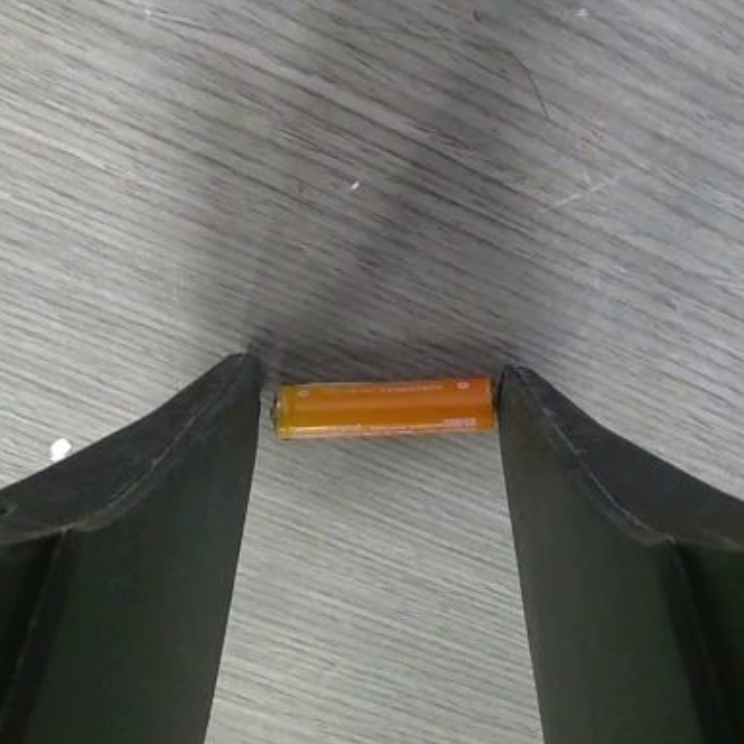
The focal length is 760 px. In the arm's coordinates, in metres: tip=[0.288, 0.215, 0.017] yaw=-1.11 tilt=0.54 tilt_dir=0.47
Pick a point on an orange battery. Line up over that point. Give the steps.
Orange battery: at (395, 408)
Going straight down, the gripper lands at: (376, 374)
Error right in the image ≈ 0.004 m
Error up in the image ≈ -0.005 m
Image right, in the arm's axes = (cos(yaw), sin(yaw)) = (cos(-1.11), sin(-1.11)) = (0.445, -0.896)
Image up, in the arm's axes = (-sin(yaw), cos(yaw)) = (0.896, 0.445)
Move = error right × image right + error up × image up = 0.004 × (0.445, -0.896) + (-0.005) × (0.896, 0.445) = (-0.003, -0.006) m
New position = tip + move = (0.288, 0.215) + (-0.003, -0.006) = (0.285, 0.209) m
Length of the move = √((-0.003)² + (-0.006)²) = 0.007 m
Lined up already (within 0.02 m)? 0.007 < 0.02, so yes
